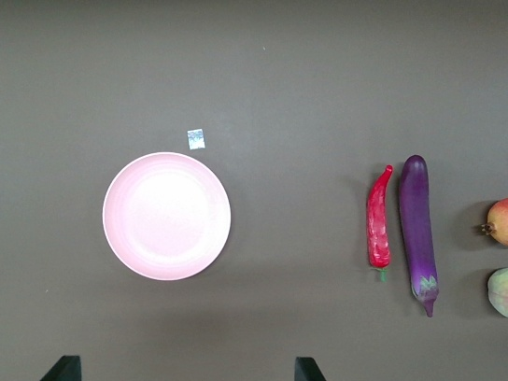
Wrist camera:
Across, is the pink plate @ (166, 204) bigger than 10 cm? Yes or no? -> Yes.
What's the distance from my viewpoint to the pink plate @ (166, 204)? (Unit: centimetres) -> Around 57.3 cm.
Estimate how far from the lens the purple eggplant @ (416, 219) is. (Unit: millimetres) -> Around 542 mm.
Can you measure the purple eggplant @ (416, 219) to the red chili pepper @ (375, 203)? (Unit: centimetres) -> Around 6.3 cm.
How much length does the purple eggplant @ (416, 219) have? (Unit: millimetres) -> Around 239 mm.
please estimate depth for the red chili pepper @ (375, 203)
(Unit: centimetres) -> Around 55.3 cm.
